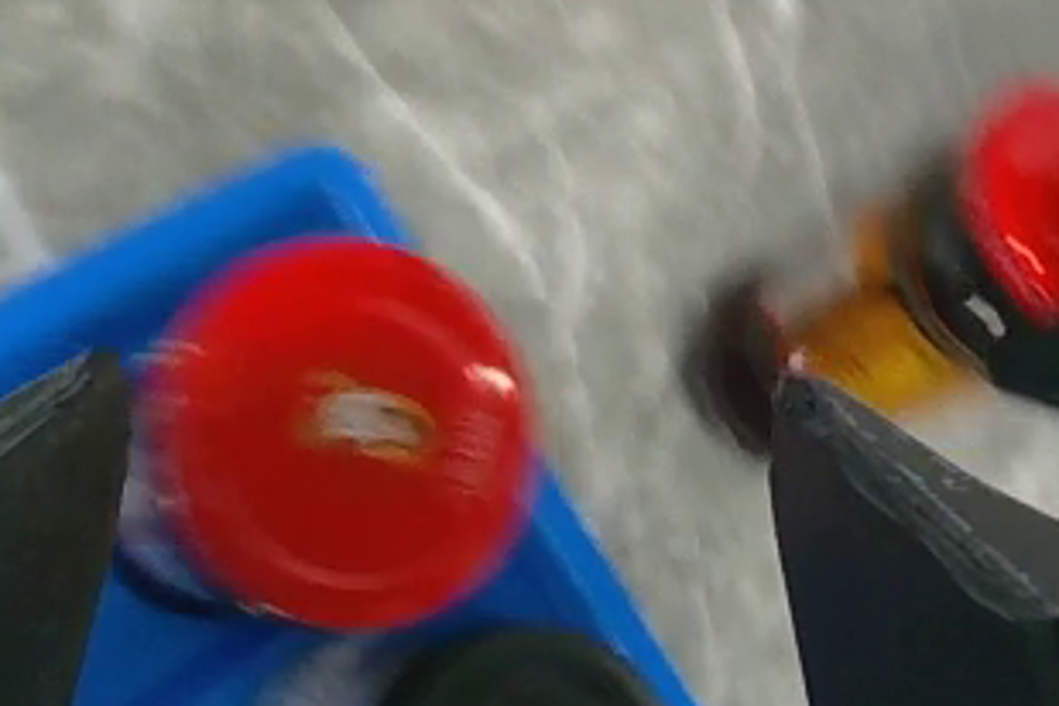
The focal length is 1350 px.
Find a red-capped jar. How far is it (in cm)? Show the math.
Position in the image: (334, 454)
Edges: (312, 627), (360, 242)
Size in the image = √((360 - 312)² + (627 - 242)²) = 388 px
True size ≈ 6.5 cm
Depth = focal length × true size / size in the image = 1350 × 6.5 / 388 = 22.6 cm
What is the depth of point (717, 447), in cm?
41.7
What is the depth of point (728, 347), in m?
0.424
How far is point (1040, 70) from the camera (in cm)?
51.3
